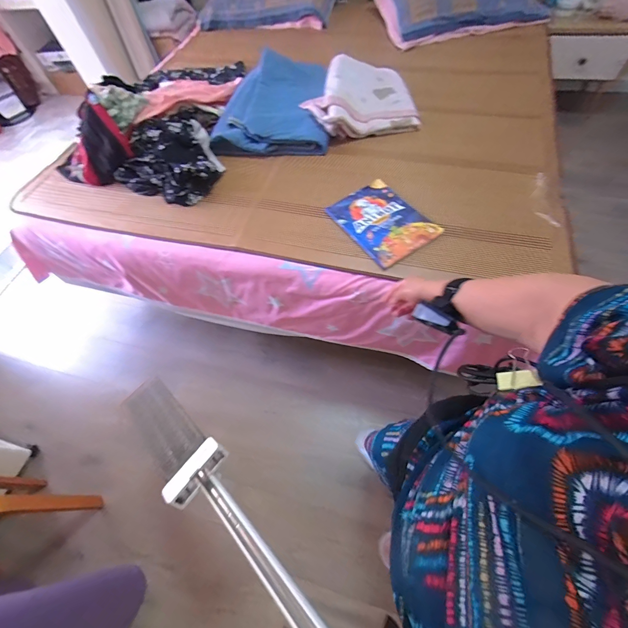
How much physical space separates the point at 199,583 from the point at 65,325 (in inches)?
56.65

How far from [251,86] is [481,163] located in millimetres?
860

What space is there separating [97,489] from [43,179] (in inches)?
45.87

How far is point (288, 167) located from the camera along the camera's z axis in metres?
1.09

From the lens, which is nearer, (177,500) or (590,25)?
(177,500)

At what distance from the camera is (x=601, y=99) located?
1898mm

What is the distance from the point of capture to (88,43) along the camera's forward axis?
6.183 feet

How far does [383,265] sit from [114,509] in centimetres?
125.9

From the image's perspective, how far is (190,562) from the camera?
40.52 inches

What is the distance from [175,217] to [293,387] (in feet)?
2.47

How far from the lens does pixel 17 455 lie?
113.1 cm

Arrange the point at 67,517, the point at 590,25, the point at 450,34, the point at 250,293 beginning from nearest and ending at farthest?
1. the point at 250,293
2. the point at 67,517
3. the point at 450,34
4. the point at 590,25

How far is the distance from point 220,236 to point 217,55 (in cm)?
142.5

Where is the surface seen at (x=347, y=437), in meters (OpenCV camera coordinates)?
(0.126, 0.462, 1.171)

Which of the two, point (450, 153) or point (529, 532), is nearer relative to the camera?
point (529, 532)

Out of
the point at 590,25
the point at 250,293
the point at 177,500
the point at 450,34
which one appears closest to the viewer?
the point at 177,500

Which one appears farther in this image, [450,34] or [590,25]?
[590,25]

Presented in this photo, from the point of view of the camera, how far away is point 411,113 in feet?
3.62

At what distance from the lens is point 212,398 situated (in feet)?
4.16

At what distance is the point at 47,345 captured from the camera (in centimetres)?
168.5

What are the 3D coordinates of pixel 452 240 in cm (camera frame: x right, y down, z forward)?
(37.8, -20.0, 85.1)

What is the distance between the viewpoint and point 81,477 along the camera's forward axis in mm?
1140

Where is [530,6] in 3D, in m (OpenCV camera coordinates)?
(0.949, -1.349, 1.368)
